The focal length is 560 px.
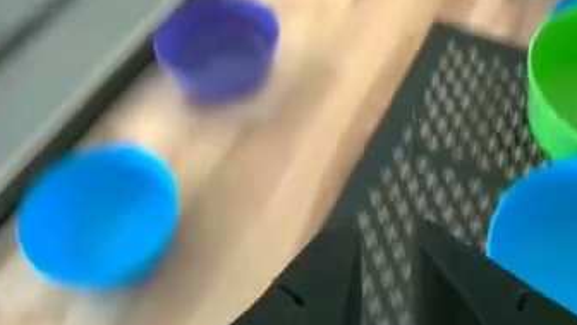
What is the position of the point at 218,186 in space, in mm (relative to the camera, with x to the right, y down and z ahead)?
(-59, 21, 497)

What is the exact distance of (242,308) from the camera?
43.6 centimetres

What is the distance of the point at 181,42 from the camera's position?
0.564m

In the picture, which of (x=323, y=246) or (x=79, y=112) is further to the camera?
(x=79, y=112)

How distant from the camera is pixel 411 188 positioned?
0.308m

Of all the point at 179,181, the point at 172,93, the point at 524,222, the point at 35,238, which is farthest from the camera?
the point at 172,93

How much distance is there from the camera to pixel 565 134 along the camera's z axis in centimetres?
27.3

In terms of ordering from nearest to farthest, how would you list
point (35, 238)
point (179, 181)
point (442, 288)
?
point (442, 288) < point (35, 238) < point (179, 181)

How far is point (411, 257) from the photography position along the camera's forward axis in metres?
0.286

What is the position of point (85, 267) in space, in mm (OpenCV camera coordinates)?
(-158, 82, 455)

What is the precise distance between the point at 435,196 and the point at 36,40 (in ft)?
6.069

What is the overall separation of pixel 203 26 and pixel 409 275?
384 millimetres

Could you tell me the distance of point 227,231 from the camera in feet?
1.552

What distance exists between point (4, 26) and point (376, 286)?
1978 millimetres

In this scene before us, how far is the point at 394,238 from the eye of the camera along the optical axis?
0.293m

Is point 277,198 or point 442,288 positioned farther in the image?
point 277,198

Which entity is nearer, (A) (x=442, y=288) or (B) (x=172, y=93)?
(A) (x=442, y=288)

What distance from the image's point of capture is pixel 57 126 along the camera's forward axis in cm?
52.9

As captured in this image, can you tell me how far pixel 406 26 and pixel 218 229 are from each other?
0.969ft

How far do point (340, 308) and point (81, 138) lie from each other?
0.509 meters

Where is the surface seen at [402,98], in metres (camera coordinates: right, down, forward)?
(0.072, -0.040, 0.342)

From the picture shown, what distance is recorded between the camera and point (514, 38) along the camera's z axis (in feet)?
1.861

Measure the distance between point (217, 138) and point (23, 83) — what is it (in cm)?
145.9
